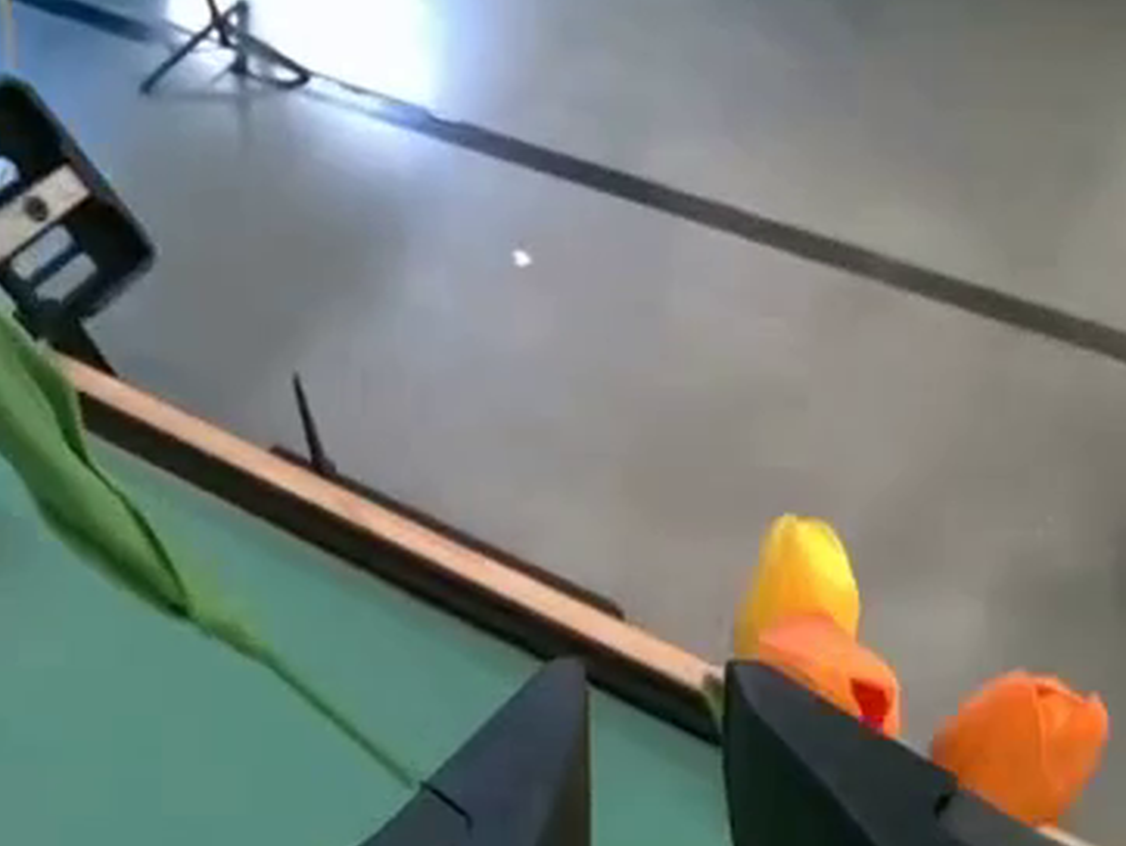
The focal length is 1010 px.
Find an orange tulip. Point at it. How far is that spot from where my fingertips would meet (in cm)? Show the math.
Where the fingertips would meet: pixel (678, 701), depth ~ 10.9 cm
Orange tulip: pixel (1018, 744), depth ~ 23.8 cm
Forward = object depth - fingertip depth = 23.8 - 10.9 = 12.9 cm
Right of the fingertips ~ 9.3 cm
Down from the fingertips ~ 3.2 cm
Total distance = sqrt(forward**2 + right**2 + down**2) = sqrt(12.9**2 + 9.3**2 + 3.2**2) = 16.2 cm
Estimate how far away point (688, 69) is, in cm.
234.5
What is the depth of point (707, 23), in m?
2.441
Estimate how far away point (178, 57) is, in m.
2.504
